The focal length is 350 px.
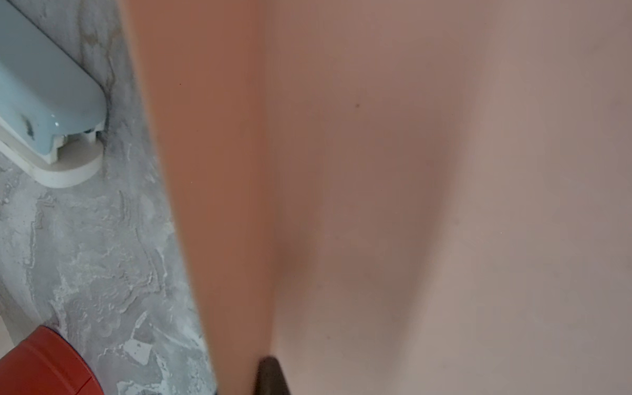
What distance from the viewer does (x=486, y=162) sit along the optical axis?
0.09 meters

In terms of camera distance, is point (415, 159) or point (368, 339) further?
point (368, 339)

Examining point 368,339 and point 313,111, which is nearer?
point 313,111

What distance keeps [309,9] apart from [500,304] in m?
0.09

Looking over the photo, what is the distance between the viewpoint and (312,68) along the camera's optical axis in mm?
92

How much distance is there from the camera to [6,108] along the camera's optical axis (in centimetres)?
10.5

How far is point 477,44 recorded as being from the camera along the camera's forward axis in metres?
0.08

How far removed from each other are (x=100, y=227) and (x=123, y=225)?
0.02 m

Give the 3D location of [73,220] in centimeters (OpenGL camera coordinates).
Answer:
(-13.9, -1.3, -18.2)

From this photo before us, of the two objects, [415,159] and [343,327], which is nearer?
[415,159]

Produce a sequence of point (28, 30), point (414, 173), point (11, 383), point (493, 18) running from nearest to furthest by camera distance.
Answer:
point (493, 18) < point (414, 173) < point (28, 30) < point (11, 383)

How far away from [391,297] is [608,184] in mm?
59

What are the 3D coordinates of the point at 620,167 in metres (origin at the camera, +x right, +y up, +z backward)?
(0.058, 0.006, -0.081)

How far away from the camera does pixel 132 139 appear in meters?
0.13

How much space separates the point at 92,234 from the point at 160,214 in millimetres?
65

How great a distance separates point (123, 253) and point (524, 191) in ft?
0.58

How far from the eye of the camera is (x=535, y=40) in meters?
0.07

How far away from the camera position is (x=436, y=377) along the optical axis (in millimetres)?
126

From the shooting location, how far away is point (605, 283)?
9.2 cm

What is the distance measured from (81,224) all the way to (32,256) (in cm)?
9.3

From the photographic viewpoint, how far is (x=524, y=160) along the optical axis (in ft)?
0.28

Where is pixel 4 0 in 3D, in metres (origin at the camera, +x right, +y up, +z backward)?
(-0.124, 0.073, -0.118)

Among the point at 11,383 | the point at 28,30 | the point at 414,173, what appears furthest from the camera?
the point at 11,383
